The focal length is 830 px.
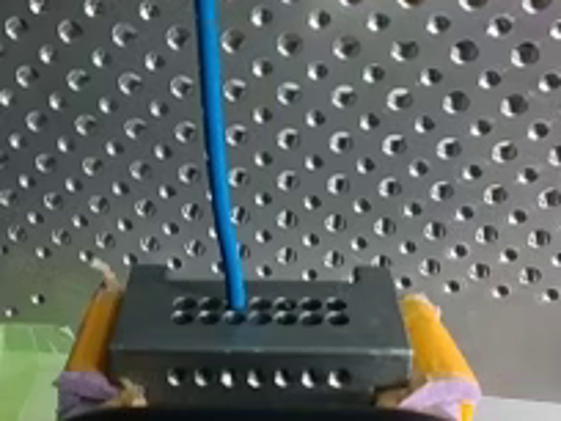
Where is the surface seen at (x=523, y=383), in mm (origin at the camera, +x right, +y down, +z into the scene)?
(112, 80, 388)

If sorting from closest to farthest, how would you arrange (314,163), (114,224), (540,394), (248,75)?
(248,75), (314,163), (114,224), (540,394)

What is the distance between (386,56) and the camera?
291 millimetres

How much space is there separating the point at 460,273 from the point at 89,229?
16.0 cm

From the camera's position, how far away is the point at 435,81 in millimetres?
297

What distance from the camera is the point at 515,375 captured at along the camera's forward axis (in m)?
0.385

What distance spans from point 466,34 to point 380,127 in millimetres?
47

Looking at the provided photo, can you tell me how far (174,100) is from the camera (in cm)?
31.2

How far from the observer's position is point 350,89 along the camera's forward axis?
11.98 inches

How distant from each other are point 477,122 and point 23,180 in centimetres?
18.6

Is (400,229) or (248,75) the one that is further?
(400,229)

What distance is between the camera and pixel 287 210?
1.113ft

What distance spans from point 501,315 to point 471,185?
2.82 inches

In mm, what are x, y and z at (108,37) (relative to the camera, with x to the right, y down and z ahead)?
(-62, -63, 298)

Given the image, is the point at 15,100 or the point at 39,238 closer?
the point at 15,100

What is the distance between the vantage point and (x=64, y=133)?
1.073 feet

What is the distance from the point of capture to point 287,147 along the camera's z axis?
0.320 metres
